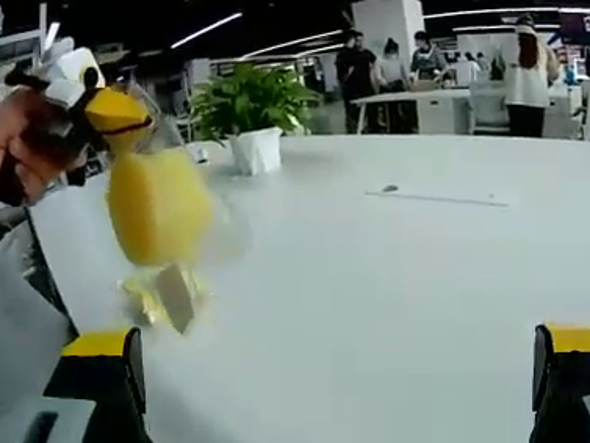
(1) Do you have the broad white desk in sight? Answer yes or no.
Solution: yes
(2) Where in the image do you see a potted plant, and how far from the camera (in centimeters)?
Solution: column 252, row 115, 86 cm
